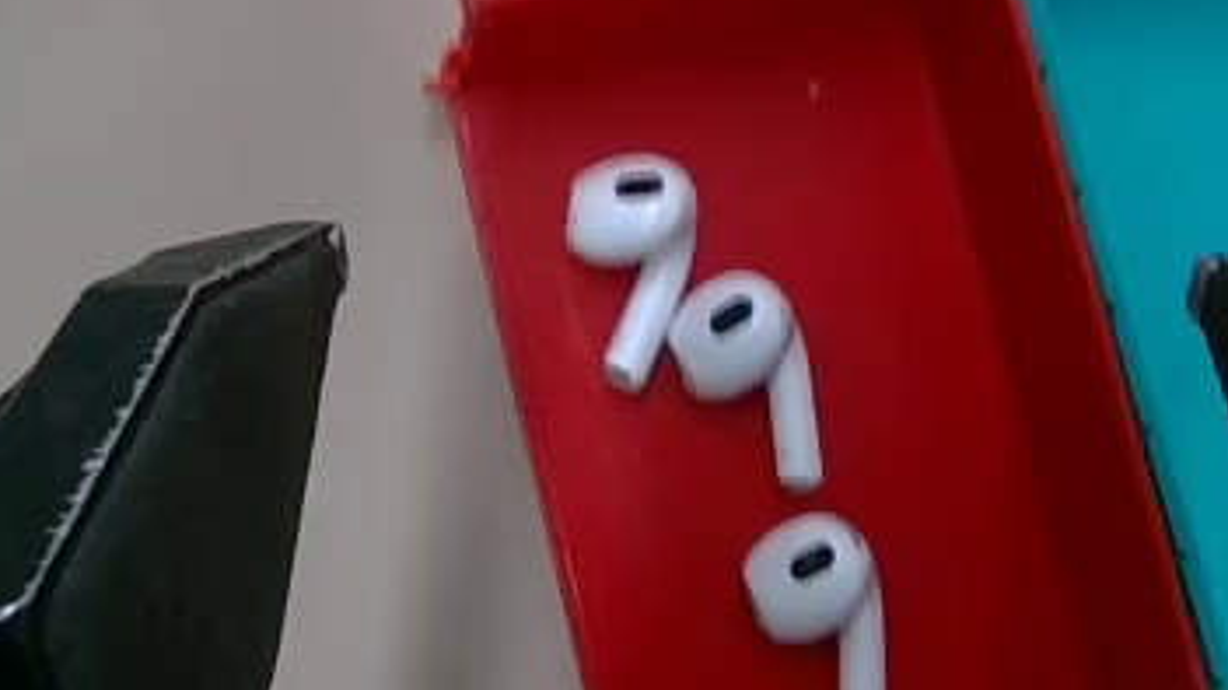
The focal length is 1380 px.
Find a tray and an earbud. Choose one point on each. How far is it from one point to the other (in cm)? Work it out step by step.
Tray: pixel (841, 82), depth ≈ 20.0 cm
Earbud: pixel (809, 572), depth ≈ 18.6 cm
Difference across the image ≈ 6.8 cm
Depth difference = 20.0 - 18.6 = 1.4 cm
Straight-line distance = sqrt(difference across the image^2 + depth difference^2) = sqrt(6.8^2 + 1.4^2) = 6.9 cm
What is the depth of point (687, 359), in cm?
18.6
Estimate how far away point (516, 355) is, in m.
0.186
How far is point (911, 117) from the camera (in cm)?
20.1
